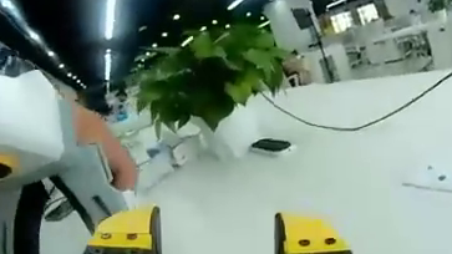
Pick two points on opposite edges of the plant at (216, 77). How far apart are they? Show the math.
Actual size ~ 34.0 cm
Endpoints: (139, 107), (287, 51)
Apparent size = sqrt((287 - 139)**2 + (107 - 51)**2) = 158 px
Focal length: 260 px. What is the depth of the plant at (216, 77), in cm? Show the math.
Distance from the camera = focal length * actual size / apparent size = 260 * 34.0 / 158 = 55.9 cm
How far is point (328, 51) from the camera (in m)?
4.36
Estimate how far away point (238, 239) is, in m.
0.30
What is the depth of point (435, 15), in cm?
264.0
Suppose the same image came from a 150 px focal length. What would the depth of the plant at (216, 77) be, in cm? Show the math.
Distance from the camera = focal length * actual size / apparent size = 150 * 34.0 / 158 = 32.3 cm
